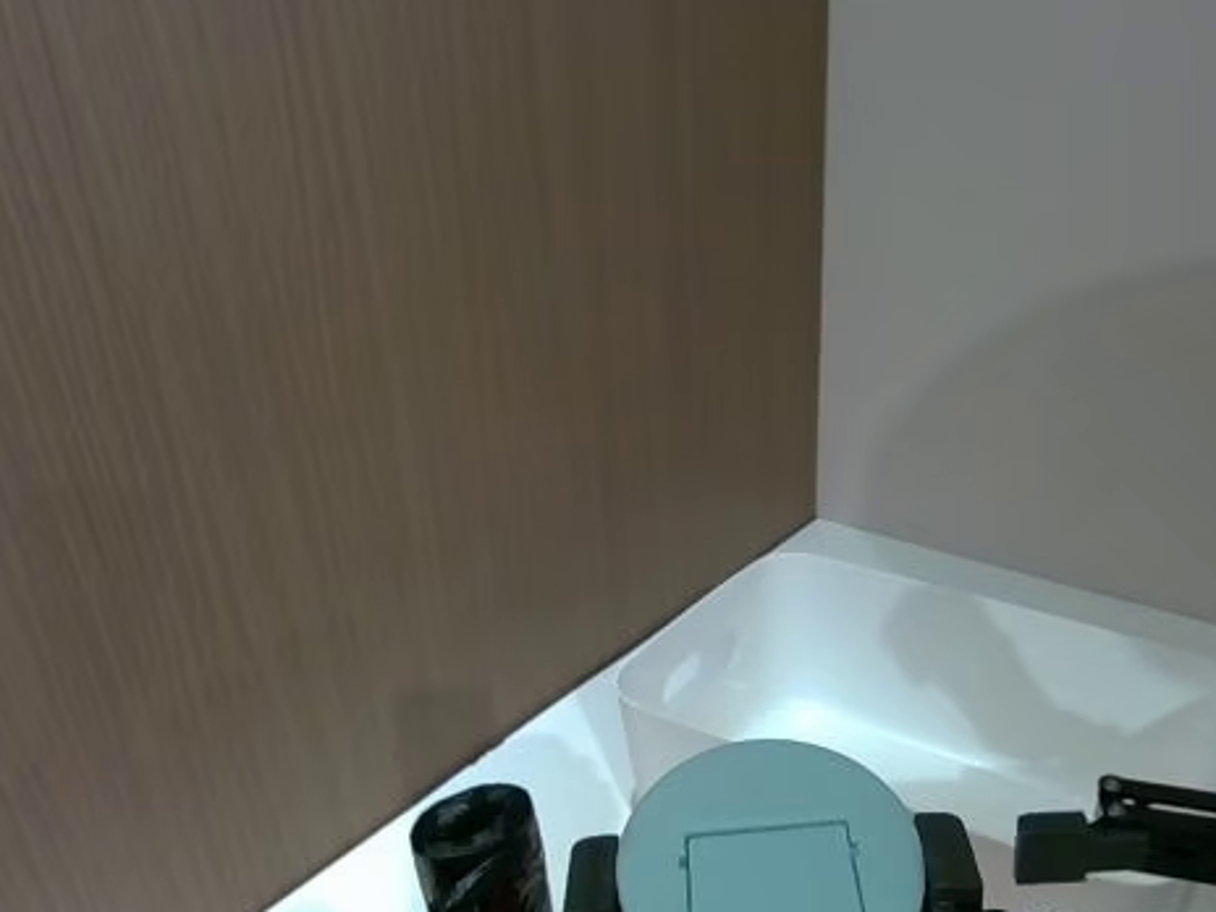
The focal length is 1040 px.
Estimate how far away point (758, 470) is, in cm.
88.0
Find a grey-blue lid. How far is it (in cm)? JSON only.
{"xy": [766, 858], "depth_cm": 17.0}
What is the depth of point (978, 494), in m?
0.878
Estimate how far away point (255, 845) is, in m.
0.547
